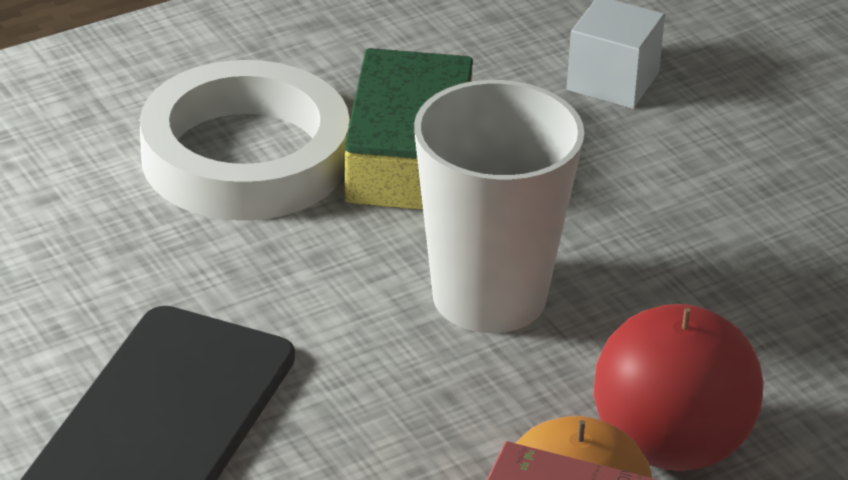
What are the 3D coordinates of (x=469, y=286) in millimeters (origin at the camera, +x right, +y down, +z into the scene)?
(21, 21, 1203)

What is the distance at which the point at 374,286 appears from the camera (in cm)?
124.7

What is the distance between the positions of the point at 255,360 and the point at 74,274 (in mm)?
114

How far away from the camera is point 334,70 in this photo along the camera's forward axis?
4.557ft

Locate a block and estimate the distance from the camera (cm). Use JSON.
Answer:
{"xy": [615, 52], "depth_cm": 135.2}

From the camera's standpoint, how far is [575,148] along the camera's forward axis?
117.1 cm

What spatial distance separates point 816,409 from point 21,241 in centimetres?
39.1

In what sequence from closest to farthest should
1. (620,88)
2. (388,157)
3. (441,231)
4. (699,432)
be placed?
1. (699,432)
2. (441,231)
3. (388,157)
4. (620,88)

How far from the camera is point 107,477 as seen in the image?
3.694 ft

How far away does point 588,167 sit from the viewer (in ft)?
4.35

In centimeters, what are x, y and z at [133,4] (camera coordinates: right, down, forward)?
(-31.4, -25.5, 281.6)

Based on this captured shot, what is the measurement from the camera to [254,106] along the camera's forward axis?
1352mm

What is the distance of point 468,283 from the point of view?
1.20m

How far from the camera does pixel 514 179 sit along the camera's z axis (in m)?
1.15

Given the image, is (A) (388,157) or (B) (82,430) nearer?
(B) (82,430)

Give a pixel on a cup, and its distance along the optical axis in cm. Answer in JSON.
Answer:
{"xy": [495, 215], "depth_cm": 116.7}

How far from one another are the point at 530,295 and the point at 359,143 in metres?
0.12

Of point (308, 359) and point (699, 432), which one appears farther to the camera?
point (308, 359)

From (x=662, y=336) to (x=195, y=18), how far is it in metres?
0.41
